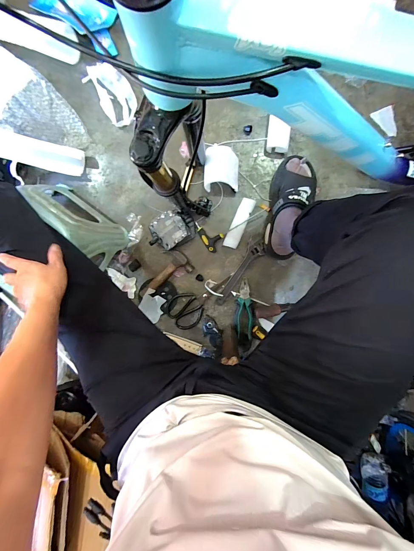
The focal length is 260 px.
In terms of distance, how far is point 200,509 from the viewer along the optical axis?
0.784 ft

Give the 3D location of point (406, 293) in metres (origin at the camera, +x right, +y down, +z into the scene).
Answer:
(0.218, 0.020, 0.284)

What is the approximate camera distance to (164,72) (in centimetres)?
21.3

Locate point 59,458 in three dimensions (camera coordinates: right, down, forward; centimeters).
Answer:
(-32.3, 40.0, 56.8)

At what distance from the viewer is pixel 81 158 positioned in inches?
28.68

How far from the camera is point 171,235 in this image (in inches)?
29.50

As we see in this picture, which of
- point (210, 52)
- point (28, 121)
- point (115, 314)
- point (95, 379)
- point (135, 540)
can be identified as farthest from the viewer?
point (28, 121)

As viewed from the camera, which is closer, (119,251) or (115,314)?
(115,314)

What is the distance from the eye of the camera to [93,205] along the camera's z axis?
0.789 meters

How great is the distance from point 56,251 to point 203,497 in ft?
1.497

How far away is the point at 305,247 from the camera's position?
1.623 feet

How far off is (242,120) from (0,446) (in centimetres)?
82.2

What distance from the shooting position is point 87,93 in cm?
75.0

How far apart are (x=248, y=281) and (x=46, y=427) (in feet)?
1.963

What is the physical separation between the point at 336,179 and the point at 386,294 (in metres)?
0.554

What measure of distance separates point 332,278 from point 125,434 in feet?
1.324

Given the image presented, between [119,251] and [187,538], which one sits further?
[119,251]

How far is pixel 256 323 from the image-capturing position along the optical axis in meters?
0.802

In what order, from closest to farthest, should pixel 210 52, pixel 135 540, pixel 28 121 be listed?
pixel 210 52, pixel 135 540, pixel 28 121

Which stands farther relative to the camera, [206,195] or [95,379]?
[206,195]

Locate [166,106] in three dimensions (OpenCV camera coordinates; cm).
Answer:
(-4.2, -17.8, 27.3)

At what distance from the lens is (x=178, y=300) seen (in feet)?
2.644

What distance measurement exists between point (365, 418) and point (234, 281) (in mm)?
491
